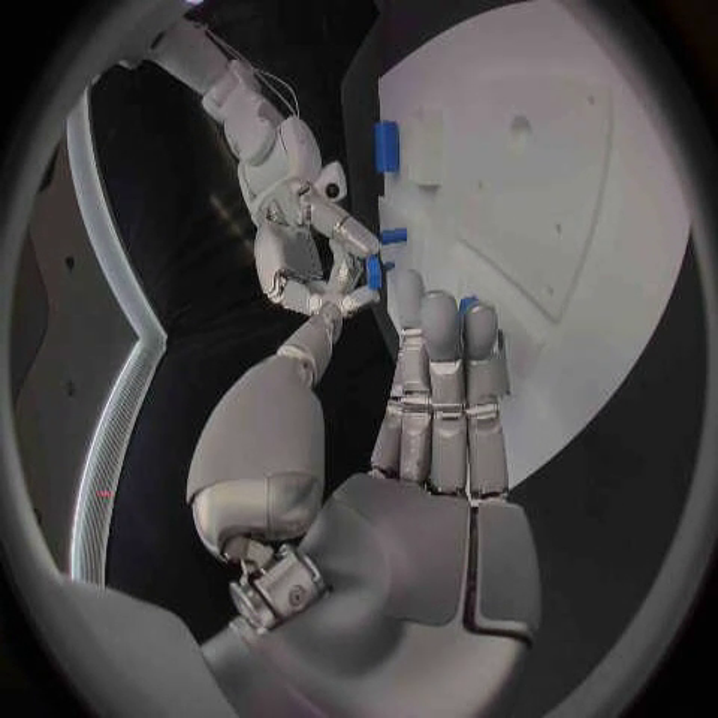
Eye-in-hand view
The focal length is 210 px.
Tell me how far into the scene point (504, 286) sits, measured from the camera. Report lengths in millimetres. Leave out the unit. 127
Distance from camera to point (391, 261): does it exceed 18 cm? yes
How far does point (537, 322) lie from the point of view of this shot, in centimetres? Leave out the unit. 10.5
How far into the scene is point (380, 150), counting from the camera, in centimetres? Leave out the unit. 21.5
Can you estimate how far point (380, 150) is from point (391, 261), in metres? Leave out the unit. 0.156
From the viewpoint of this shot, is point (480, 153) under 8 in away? yes
